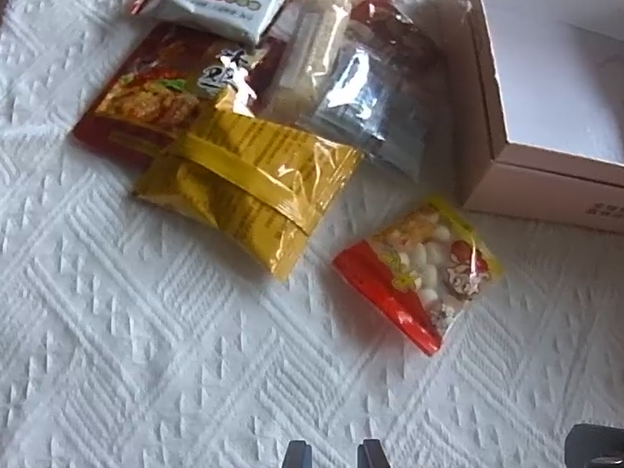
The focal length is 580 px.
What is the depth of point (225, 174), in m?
0.291
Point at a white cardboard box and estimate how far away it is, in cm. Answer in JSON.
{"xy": [592, 111], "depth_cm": 38.2}
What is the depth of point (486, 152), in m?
0.296
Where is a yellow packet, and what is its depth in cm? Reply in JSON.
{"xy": [254, 179], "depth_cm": 29.2}
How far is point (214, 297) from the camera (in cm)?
30.0
